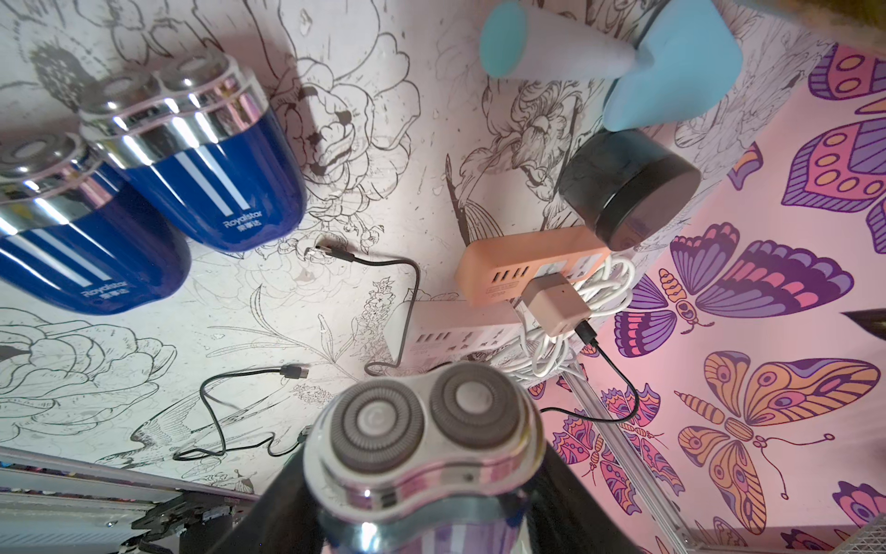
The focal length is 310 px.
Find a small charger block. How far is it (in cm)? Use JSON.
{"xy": [555, 302], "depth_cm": 27.0}
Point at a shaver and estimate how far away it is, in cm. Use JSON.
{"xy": [422, 431], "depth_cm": 6.6}
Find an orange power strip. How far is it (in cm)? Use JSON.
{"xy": [499, 267], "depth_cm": 24.9}
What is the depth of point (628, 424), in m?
0.74
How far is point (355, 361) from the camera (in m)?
0.33
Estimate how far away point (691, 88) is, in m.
0.21
